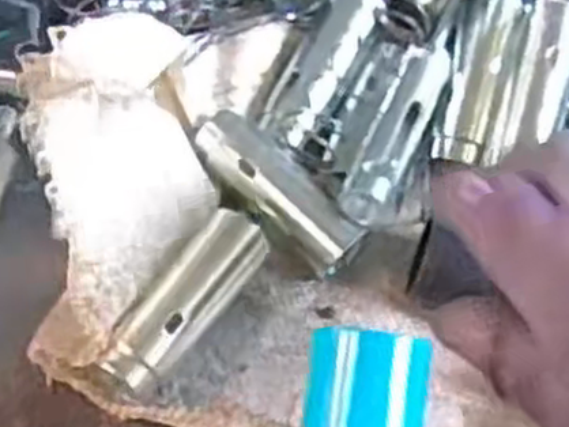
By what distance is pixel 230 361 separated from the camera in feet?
1.175

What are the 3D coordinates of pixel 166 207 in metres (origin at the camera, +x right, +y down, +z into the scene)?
(-0.041, -0.002, 0.364)

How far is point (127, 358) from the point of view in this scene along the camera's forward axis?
13.10 inches

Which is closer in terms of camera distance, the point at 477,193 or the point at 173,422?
the point at 477,193

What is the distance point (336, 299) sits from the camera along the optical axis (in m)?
0.379

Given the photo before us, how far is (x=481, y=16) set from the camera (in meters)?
0.416

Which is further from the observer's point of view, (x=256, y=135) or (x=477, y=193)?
(x=256, y=135)

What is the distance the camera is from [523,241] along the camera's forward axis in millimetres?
268

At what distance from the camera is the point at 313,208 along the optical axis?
0.374m

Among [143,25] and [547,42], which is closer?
[143,25]

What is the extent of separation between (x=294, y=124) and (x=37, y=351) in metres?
0.126

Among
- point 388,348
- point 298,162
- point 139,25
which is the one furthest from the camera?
point 298,162

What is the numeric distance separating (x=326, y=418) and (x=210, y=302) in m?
0.101

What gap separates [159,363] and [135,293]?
0.026 metres

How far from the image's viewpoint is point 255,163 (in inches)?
14.83

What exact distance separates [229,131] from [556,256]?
157mm

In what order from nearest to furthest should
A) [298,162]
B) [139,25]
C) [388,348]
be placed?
1. [388,348]
2. [139,25]
3. [298,162]

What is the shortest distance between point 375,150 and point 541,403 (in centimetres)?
12.6

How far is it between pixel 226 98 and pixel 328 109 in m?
0.040

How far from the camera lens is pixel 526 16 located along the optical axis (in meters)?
0.408

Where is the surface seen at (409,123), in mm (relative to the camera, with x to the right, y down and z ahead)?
(45, -33, 385)

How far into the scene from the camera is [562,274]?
258 millimetres

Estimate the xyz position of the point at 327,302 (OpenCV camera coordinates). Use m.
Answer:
(0.015, 0.032, 0.377)
